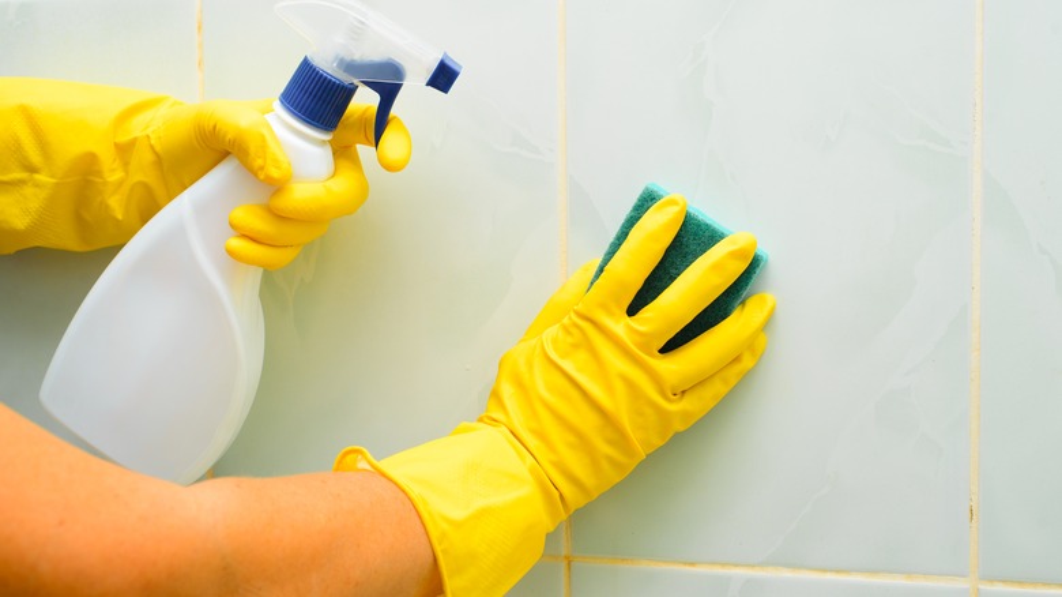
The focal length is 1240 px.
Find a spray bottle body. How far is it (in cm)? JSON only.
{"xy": [174, 327], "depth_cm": 66.9}
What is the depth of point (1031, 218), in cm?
67.2
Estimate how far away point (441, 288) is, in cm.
73.0
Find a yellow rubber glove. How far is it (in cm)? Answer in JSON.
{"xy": [576, 408], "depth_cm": 67.0}
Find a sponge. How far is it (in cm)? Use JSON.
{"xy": [678, 262], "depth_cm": 67.4}
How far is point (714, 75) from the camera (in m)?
0.694
